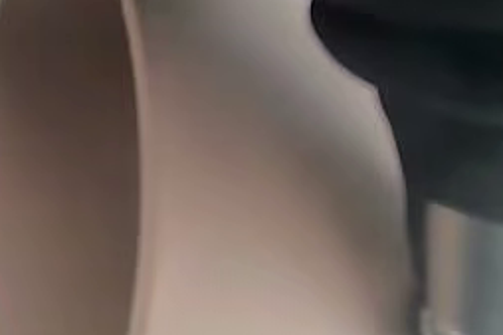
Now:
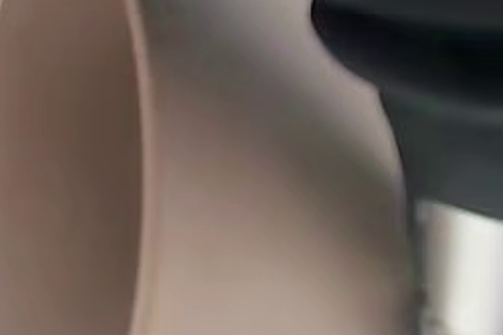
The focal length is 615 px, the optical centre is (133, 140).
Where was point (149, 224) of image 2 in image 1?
moved
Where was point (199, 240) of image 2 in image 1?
moved
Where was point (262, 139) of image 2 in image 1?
moved
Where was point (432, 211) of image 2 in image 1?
on the gripper
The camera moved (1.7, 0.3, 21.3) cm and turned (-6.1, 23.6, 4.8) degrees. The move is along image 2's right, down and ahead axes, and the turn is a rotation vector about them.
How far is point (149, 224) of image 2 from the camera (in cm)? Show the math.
In image 1: it moved, so can't triangulate
Depth by eye ~ 7.5 cm
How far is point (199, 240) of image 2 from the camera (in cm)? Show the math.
In image 1: it moved, so can't triangulate
Depth by eye ~ 7.6 cm
